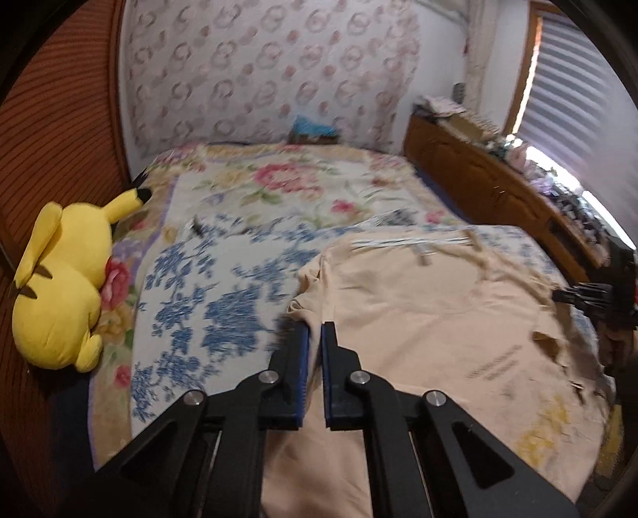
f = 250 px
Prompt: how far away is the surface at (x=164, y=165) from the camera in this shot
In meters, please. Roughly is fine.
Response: 0.87 m

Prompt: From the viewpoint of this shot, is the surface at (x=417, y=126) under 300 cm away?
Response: yes

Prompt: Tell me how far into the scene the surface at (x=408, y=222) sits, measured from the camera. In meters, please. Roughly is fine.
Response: 0.68 m

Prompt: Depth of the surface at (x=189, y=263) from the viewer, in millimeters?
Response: 220 mm

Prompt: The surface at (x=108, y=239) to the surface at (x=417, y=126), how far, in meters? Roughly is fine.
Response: 2.28 m

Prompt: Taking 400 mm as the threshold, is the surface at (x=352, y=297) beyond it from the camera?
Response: no

